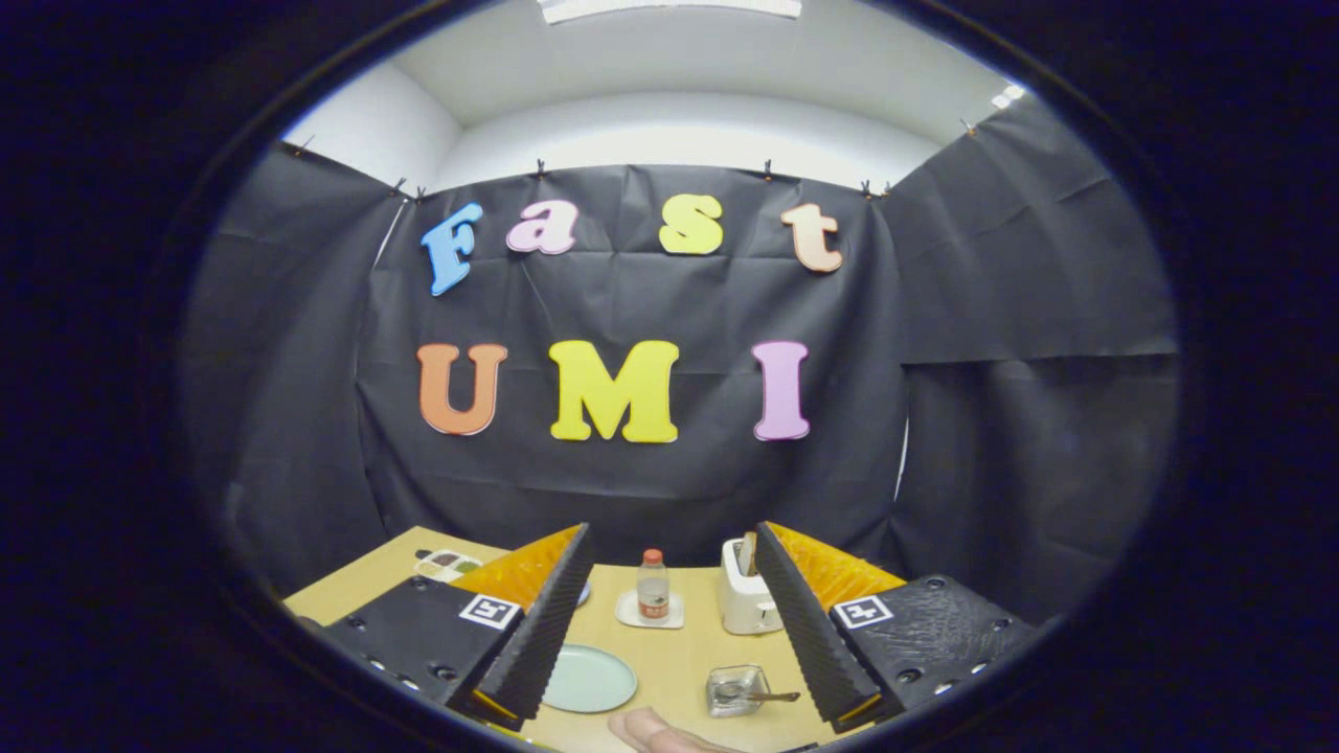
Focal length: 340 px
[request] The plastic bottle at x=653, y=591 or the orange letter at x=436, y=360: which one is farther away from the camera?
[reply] orange letter
